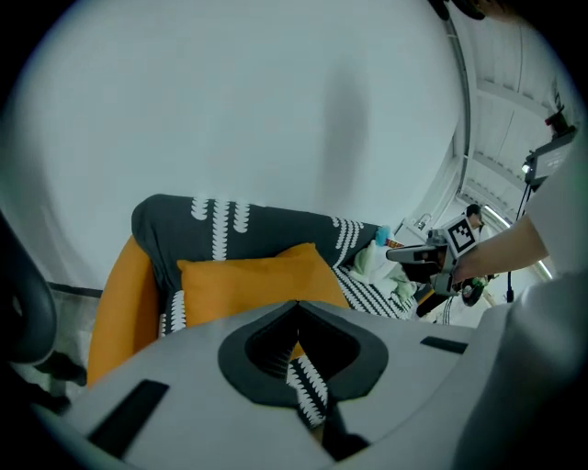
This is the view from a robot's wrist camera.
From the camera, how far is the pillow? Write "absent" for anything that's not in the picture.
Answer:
Approximately 0.347 m.
